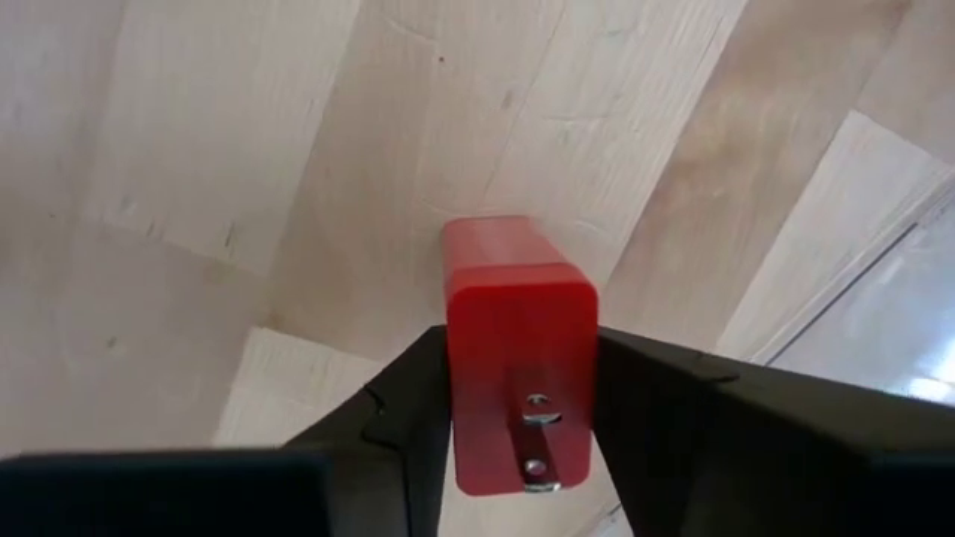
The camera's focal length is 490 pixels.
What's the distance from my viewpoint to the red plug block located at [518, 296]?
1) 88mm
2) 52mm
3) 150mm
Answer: 1) 88mm
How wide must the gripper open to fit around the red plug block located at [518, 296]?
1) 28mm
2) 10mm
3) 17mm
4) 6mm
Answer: 1) 28mm
